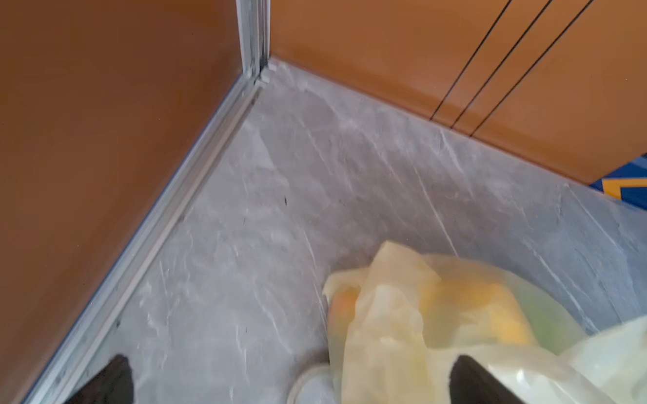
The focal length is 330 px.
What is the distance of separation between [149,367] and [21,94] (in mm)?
300

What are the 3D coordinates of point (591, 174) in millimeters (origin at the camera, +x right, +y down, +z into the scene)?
(436, -43, 580)

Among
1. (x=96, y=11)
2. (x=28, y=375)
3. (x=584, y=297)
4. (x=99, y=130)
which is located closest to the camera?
(x=96, y=11)

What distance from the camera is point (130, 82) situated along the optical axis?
0.337 m

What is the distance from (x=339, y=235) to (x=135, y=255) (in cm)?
28.6

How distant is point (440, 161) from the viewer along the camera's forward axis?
0.549m

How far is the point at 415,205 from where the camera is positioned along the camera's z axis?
20.14 inches

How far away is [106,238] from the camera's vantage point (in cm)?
40.1

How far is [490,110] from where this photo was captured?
54.6 centimetres

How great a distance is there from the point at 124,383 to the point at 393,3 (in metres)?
0.504

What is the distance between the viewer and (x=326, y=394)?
0.396 metres

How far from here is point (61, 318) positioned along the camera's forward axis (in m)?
0.377

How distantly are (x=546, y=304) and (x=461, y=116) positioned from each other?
0.291 m

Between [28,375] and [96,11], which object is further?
[28,375]

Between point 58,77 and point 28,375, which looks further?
point 28,375

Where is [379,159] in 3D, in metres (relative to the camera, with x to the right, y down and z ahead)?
(0.087, -0.064, 0.534)

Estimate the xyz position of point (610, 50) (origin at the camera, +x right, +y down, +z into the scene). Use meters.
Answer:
(0.341, -0.171, 0.420)

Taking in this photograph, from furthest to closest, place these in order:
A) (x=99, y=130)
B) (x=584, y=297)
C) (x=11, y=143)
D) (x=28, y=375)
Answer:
1. (x=584, y=297)
2. (x=28, y=375)
3. (x=99, y=130)
4. (x=11, y=143)

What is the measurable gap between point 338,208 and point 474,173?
0.769ft

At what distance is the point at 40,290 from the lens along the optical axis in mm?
327

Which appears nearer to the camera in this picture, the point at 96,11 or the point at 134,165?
the point at 96,11

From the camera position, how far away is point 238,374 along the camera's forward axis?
0.388 meters

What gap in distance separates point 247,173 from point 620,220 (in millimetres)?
583
